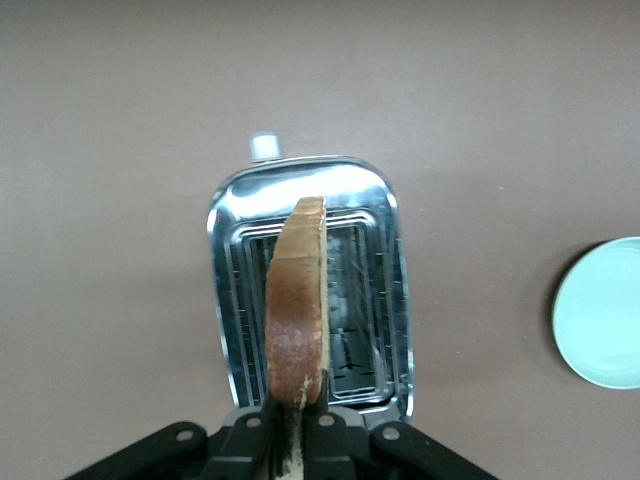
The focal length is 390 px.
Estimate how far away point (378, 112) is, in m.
0.470
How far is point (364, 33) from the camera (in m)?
0.459
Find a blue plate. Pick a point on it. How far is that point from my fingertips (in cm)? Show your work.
Where the fingertips would meet: pixel (299, 390), depth ≈ 16.4 cm
Blue plate: pixel (596, 307), depth ≈ 50.1 cm
Forward = object depth - fingertip depth = 50.1 - 16.4 = 33.7 cm
Right of the fingertips ≈ 36.7 cm
Down from the fingertips ≈ 2.0 cm
Straight-line distance = sqrt(forward^2 + right^2 + down^2) = sqrt(33.7^2 + 36.7^2 + 2.0^2) = 49.9 cm
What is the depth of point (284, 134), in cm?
46.9
